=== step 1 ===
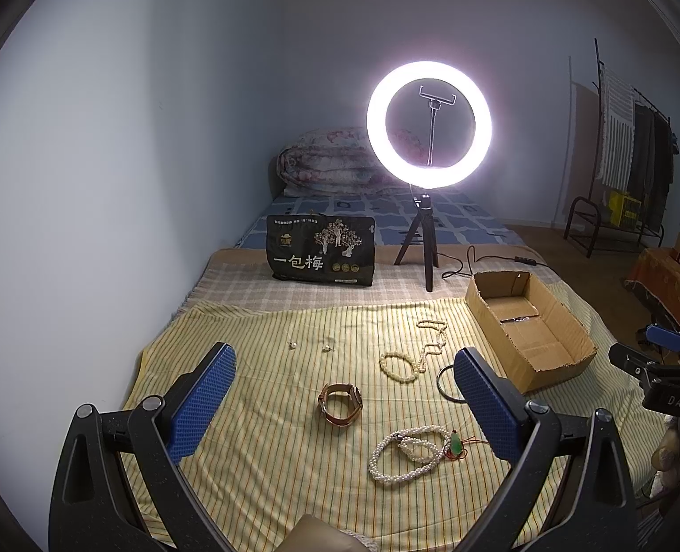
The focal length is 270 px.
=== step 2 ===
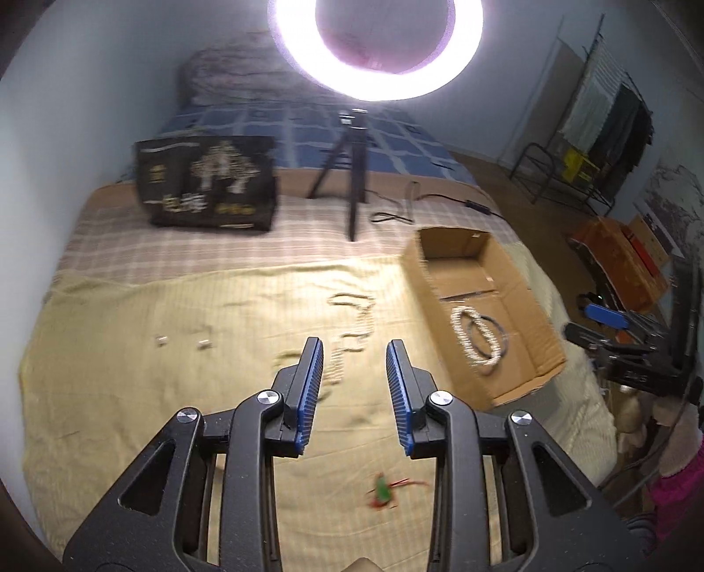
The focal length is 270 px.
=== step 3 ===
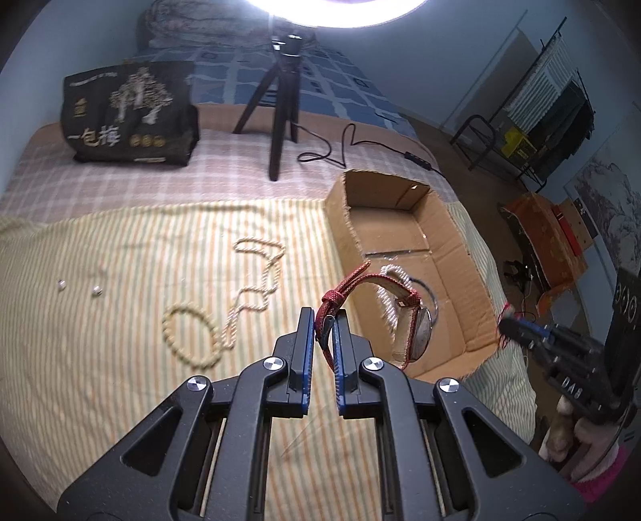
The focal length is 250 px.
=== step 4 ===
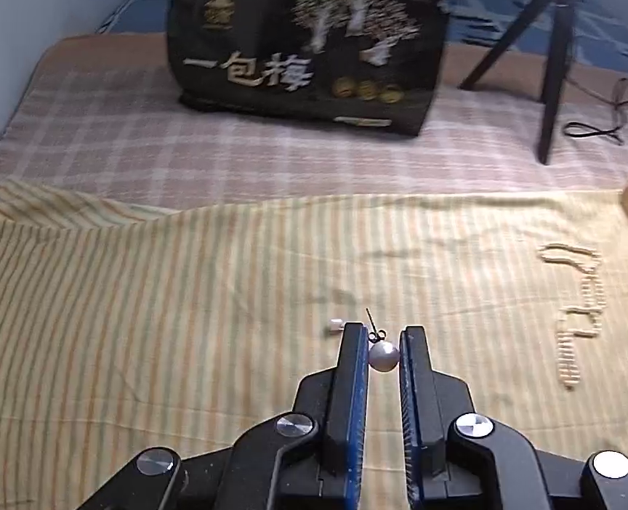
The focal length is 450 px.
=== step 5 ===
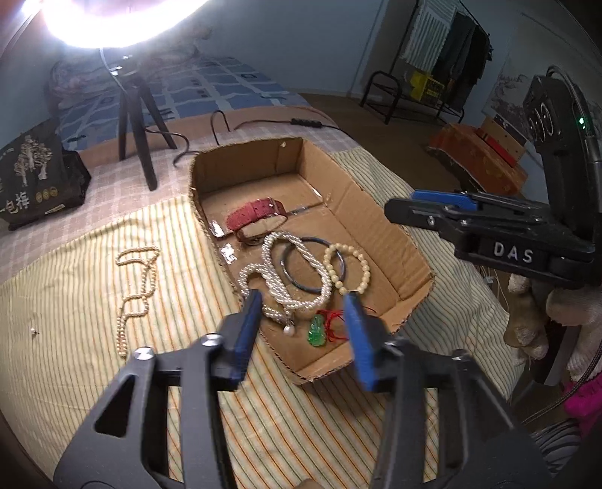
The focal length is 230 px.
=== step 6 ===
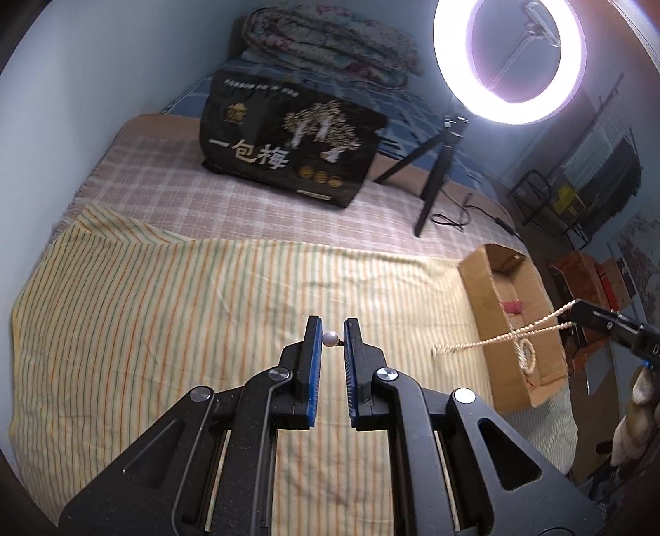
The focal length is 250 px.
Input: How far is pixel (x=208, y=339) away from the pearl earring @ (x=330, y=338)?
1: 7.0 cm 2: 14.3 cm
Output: 2: 14.3 cm
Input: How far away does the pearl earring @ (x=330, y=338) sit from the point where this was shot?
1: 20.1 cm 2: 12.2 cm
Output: 2: 12.2 cm
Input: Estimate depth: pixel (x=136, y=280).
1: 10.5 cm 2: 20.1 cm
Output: 2: 20.1 cm
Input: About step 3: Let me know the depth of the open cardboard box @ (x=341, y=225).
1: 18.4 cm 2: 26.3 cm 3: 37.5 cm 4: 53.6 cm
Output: 2: 26.3 cm
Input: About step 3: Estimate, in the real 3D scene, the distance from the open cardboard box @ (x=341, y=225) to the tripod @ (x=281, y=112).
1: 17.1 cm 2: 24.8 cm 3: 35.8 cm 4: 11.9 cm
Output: 1: 17.1 cm
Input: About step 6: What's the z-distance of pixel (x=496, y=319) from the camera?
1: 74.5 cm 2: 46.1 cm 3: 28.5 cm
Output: 3: 28.5 cm
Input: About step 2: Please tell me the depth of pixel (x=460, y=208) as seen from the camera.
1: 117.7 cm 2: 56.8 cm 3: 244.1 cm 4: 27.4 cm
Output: 2: 56.8 cm
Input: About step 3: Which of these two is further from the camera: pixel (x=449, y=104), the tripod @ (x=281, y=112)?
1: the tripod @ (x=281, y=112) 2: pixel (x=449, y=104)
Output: 2: pixel (x=449, y=104)
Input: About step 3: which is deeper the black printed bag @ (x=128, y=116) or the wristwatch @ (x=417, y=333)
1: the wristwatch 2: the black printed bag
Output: 2: the black printed bag
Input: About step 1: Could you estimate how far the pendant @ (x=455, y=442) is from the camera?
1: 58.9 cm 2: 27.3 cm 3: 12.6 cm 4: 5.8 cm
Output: 2: 27.3 cm
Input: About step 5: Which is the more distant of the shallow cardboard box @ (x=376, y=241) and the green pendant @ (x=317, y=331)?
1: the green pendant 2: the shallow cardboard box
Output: 2: the shallow cardboard box
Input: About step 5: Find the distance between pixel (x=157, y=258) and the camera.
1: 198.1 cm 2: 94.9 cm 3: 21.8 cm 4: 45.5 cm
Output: 3: 21.8 cm
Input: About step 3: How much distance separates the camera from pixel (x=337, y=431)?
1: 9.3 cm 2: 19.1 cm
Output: 2: 19.1 cm
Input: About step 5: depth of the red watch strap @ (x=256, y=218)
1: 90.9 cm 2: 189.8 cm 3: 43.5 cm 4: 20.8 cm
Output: 4: 20.8 cm
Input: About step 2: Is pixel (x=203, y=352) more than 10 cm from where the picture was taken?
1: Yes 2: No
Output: 1: Yes
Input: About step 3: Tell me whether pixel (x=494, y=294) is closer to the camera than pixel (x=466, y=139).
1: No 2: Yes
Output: 2: Yes
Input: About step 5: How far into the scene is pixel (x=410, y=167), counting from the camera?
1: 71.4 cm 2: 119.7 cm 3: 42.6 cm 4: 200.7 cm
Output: 2: 119.7 cm
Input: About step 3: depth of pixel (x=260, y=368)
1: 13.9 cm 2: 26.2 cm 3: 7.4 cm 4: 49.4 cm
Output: 3: 7.4 cm
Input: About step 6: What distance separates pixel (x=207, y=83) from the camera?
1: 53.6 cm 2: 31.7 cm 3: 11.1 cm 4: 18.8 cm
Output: 1: 53.6 cm
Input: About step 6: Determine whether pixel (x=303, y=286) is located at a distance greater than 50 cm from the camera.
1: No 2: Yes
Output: 1: No
